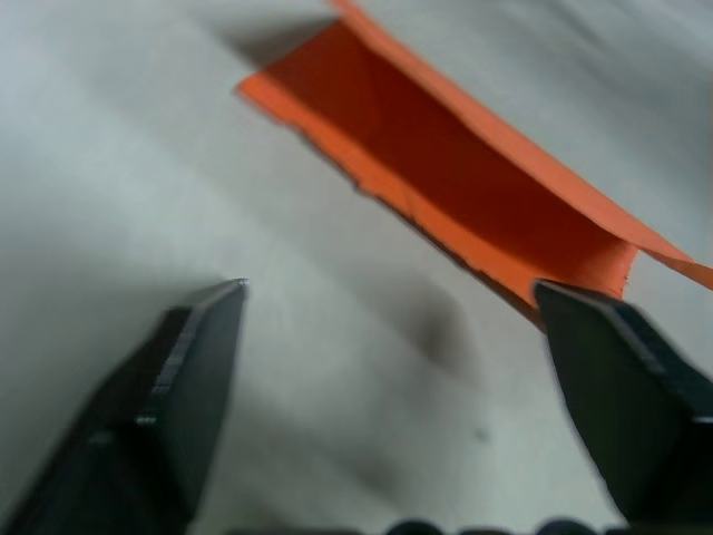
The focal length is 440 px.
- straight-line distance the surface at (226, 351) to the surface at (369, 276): 50 mm.
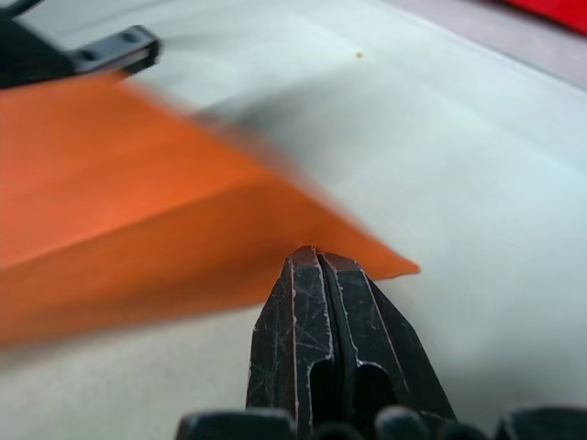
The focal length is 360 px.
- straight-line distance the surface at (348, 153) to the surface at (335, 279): 85 mm.
